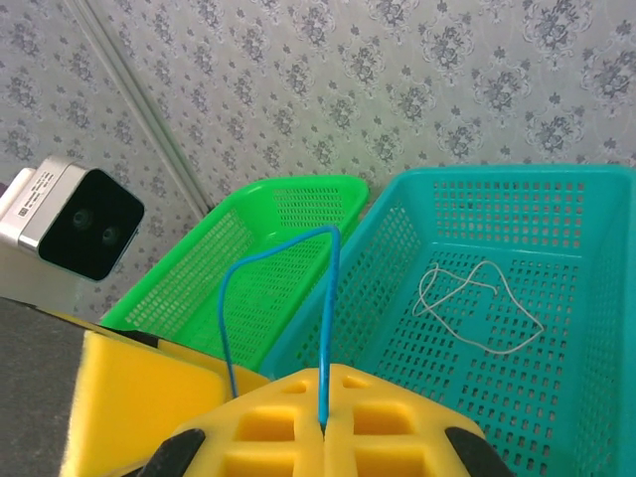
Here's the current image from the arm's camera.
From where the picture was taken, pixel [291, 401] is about 73 mm away.
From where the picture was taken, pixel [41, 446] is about 86 mm away.
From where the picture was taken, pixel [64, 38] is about 671 mm away.
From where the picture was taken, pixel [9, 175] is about 618 mm away.
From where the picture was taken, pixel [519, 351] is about 377 mm away.
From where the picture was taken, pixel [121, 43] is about 723 mm away.
